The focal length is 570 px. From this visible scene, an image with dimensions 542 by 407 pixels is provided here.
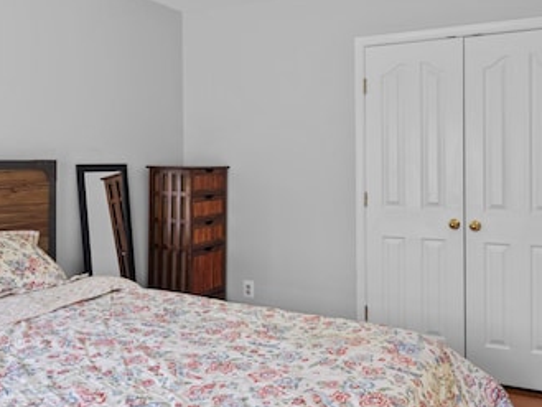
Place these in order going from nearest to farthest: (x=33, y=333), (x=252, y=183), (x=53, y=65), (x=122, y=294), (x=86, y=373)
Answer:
(x=86, y=373) < (x=33, y=333) < (x=122, y=294) < (x=53, y=65) < (x=252, y=183)

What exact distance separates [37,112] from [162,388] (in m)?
2.09

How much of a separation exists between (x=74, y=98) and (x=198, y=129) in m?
1.03

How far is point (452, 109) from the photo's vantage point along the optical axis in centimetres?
323

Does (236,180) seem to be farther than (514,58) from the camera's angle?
Yes

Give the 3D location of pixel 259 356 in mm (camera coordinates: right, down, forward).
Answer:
(-32, 466, 1754)

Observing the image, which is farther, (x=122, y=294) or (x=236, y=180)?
(x=236, y=180)

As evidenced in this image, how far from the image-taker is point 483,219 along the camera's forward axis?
10.4 feet

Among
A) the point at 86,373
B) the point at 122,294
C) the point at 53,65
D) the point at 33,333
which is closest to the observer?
the point at 86,373

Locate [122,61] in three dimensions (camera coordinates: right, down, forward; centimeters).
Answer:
(-94, -90, 365)

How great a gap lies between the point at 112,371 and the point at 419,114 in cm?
237

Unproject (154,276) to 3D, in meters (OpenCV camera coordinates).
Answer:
(-0.77, 0.48, 3.83)

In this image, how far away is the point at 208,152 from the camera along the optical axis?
4137 mm

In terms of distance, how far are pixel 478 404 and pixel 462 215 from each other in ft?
5.16

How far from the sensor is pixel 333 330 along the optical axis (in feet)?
6.71

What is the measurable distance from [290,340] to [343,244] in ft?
5.89

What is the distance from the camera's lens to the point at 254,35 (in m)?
3.89

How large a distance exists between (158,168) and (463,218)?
76.1 inches

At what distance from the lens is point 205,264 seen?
12.3 feet

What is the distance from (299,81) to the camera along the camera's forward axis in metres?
3.75

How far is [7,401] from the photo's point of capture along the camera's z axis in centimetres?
147

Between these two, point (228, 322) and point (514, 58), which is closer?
point (228, 322)

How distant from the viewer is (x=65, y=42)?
325cm
